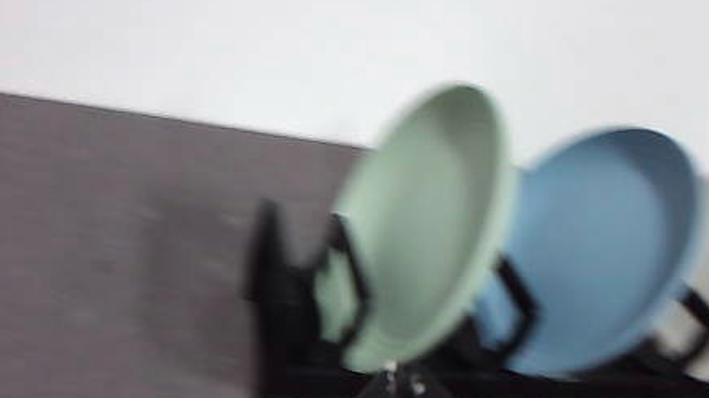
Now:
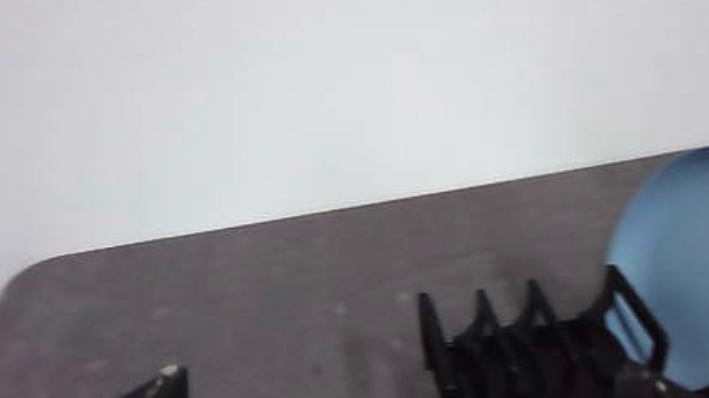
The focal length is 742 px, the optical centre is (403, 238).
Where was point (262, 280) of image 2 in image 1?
[55, 159]
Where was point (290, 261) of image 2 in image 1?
[98, 149]
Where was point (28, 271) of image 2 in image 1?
out of view
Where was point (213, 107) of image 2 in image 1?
out of view
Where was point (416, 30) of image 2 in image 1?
out of view
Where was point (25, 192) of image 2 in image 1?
out of view
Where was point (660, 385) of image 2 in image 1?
on the gripper
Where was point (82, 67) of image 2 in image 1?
out of view
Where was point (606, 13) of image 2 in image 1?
out of view
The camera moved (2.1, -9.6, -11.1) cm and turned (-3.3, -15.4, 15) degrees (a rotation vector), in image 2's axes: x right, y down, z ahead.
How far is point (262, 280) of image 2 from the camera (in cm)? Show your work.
Same point in image 1: (55, 159)
Lens distortion: small
With the camera's turn undone = (55, 159) rotated by (3.3, 15.4, -15) degrees = (260, 185)
Shift in y = 185 − 280 = -95 px
Pixels from centre = 185 − 238 = -53 px
Depth = (focal length × move down − pixels from centre × move ahead) / shift = (742 × (-9.6) − (-53) × (-11.1)) / (-95) = (-7123.2 − 588.3) / (-95) = -7711.5 / (-95) = 81.2 cm
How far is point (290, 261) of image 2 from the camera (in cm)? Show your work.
Same point in image 1: (98, 149)
Lens distortion: small
With the camera's turn undone = (98, 149) rotated by (3.3, 15.4, -15) degrees = (293, 165)
Shift in y = 165 − 261 = -96 px
Pixels from centre = 165 − 238 = -73 px
Depth = (focal length × move down − pixels from centre × move ahead) / shift = (742 × (-9.6) − (-73) × (-11.1)) / (-96) = (-7123.2 − 810.3) / (-96) = -7933.5 / (-96) = 82.6 cm
